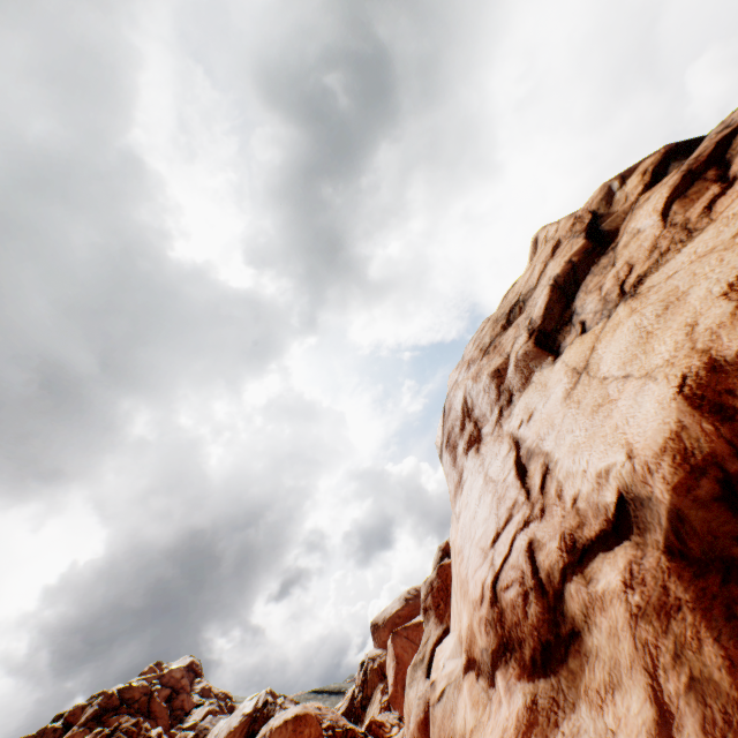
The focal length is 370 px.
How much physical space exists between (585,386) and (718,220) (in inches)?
121

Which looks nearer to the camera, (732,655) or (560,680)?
(732,655)

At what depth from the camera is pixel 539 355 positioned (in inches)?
375

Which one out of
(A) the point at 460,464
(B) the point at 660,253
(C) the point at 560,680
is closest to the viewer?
(C) the point at 560,680

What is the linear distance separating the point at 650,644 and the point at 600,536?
1372mm

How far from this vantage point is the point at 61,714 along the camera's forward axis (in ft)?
240

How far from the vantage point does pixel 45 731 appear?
6850cm

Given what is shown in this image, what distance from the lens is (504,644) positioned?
621 cm

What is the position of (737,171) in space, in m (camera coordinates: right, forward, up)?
(5.82, 5.83, 3.13)

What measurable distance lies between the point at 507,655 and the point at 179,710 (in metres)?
107

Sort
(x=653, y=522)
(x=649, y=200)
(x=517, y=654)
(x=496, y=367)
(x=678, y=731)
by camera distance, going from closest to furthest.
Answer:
(x=678, y=731), (x=653, y=522), (x=517, y=654), (x=649, y=200), (x=496, y=367)

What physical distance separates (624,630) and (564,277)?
800cm

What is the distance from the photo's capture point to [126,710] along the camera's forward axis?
217 feet

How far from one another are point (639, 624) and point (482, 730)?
392 cm

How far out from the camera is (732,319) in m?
4.08

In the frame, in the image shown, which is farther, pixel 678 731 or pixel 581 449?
pixel 581 449

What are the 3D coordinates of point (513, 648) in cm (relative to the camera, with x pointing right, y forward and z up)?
(236, 601, -455)

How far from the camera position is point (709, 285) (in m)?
4.70

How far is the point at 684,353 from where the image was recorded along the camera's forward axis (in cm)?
454

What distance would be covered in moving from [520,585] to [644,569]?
7.42 ft

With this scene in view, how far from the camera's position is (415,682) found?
14648 mm

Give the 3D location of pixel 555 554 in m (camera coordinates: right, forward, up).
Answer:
(2.87, 5.69, -2.85)

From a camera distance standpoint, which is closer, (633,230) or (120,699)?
(633,230)
